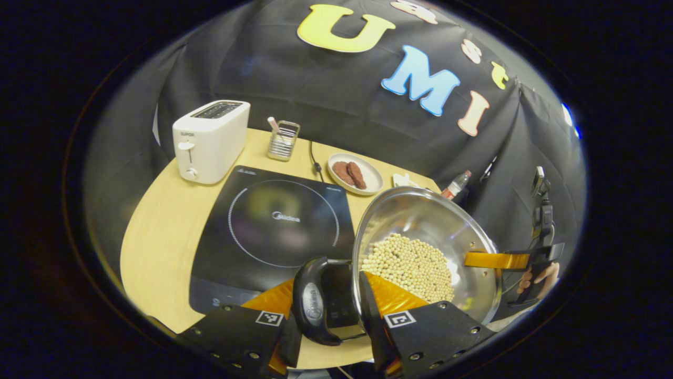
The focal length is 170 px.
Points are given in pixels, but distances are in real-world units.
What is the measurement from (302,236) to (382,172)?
0.530 metres

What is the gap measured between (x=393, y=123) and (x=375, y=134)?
10.1 centimetres

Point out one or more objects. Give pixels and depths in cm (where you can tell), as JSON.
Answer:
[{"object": "induction cooktop", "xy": [274, 226], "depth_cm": 30.0}, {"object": "table", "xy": [157, 232]}, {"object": "pot", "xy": [426, 221], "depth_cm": 25.4}, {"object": "white toaster", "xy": [210, 139], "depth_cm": 24.5}]

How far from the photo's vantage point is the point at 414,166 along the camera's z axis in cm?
88.3

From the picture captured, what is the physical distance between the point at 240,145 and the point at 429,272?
21.95 inches

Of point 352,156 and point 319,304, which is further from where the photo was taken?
point 352,156

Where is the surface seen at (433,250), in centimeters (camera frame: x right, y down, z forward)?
(16.8, 11.2, 24.1)

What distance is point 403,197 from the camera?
22.7 cm

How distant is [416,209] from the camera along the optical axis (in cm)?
24.5

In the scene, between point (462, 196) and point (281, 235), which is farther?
point (462, 196)

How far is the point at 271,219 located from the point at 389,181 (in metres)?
0.534

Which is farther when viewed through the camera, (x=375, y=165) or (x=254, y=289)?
(x=375, y=165)

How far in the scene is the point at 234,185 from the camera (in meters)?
0.333

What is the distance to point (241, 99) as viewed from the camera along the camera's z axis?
480 mm

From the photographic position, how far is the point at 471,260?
0.206 metres

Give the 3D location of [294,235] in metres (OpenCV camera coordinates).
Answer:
(-0.080, 0.089, 0.305)

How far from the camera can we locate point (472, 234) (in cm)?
22.7

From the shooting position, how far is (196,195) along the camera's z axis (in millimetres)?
301
